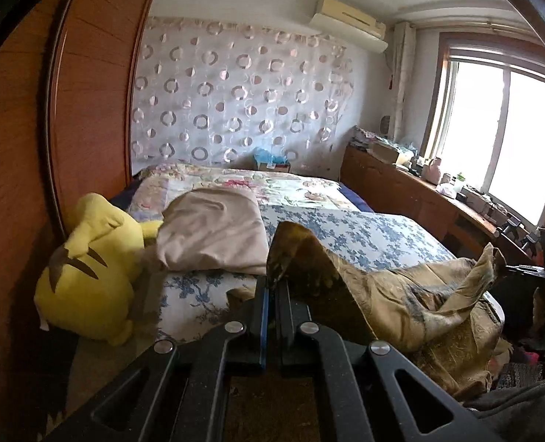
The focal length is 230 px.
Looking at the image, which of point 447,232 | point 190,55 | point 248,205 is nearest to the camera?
point 248,205

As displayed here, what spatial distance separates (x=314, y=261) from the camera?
12.1 cm

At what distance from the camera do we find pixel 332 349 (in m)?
0.06

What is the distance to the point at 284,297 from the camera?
0.10 metres

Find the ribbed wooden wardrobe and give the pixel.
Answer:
(23, 164)

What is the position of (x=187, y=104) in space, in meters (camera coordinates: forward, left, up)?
(1.716, 0.739, 1.026)

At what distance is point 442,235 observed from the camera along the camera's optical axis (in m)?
1.30

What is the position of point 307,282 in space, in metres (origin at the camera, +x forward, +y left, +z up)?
(0.119, -0.019, -0.033)

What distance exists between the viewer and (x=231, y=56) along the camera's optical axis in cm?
159.6

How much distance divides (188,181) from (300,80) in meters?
1.48

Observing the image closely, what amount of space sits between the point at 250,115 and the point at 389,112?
1.49 m

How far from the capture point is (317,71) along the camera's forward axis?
1.83 meters

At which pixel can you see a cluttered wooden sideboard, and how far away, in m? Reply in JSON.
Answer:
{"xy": [406, 190], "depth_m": 1.605}

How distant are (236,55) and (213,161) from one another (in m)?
1.03

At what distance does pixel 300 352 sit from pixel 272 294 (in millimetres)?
40

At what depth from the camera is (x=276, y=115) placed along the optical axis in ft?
6.51

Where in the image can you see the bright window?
(499,142)

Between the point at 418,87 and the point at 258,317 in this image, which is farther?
the point at 418,87

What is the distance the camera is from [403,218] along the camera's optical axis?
0.62 m

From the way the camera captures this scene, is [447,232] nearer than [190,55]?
Yes
